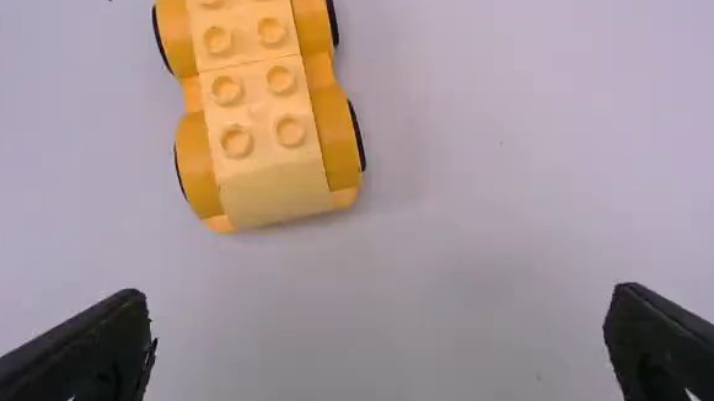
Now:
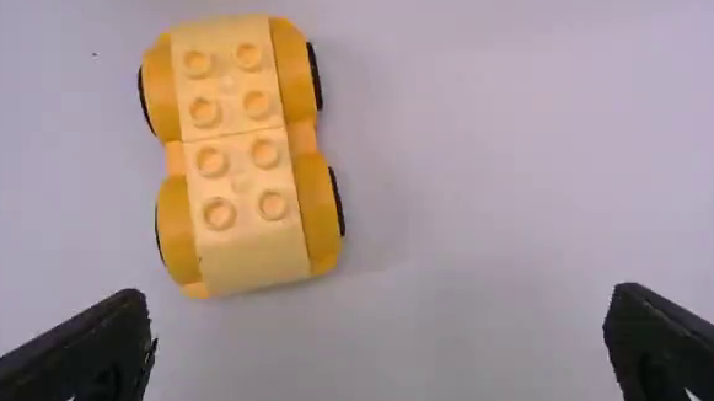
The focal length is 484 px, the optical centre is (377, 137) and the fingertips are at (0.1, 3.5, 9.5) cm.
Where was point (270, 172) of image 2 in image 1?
[286, 99]
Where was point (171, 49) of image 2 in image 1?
out of view
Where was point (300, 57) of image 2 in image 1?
out of view
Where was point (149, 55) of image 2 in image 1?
out of view
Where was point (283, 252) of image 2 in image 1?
[302, 182]
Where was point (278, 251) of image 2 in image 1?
[297, 181]
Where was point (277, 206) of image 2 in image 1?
[294, 132]
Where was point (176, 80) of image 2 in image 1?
[189, 9]
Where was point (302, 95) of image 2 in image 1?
[318, 26]
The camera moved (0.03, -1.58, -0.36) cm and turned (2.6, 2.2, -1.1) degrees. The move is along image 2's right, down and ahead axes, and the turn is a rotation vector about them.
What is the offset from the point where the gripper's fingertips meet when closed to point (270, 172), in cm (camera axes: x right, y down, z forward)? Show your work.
Match in image 1: (286, 99)
Lens distortion: small
Corrected for the turn = (286, 99) rotated by (-2.6, -2.2, 1.1) degrees = (267, 119)
Disparity in y = 119 - 172 = -53 px
Pixels from centre = 119 - 137 = -18 px
Depth = (focal length × move down - pixels from centre × move ahead) / disparity = (484 × (-1.58) - (-18) × (-0.36)) / (-53) = (-764.72 - 6.48) / (-53) = -771.2 / (-53) = 14.6 cm
Right of the camera = (x - centre x) × depth / focal length = (270 - 377) × 14.6 / 484 = -3.2 cm
Down from the camera = (y - centre y) × depth / focal length = (172 - 137) × 14.6 / 484 = 1.1 cm
From the fingertips = (right, down, depth) - fingertips = (-3.2, 1.1, 14.6) - (0.1, 3.5, 9.5) = (-3.3, -2.4, 5.1) cm
Would the fingertips close on that exact spot? no
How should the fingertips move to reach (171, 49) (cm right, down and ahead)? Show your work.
Match in image 1: out of view, so can't triangulate
Depth by eye ≈ 15.3 cm
Right of the camera = (x - centre x) × depth / focal length = (171 - 377) × 15.3 / 484 = -6.5 cm
Down from the camera = (y - centre y) × depth / focal length = (49 - 137) × 15.3 / 484 = -2.8 cm
From the fingertips = (right, down, depth) - fingertips = (-6.5, -2.8, 15.3) - (0.1, 3.5, 9.5) = (-6.6, -6.3, 5.8) cm
Would the fingertips close on that exact spot? no
